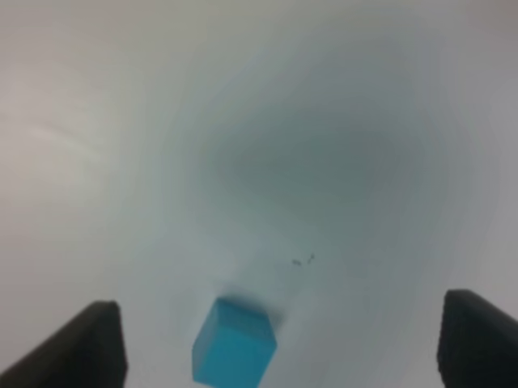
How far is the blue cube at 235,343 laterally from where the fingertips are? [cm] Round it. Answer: left 2
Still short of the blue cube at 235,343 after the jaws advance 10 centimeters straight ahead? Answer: Yes.
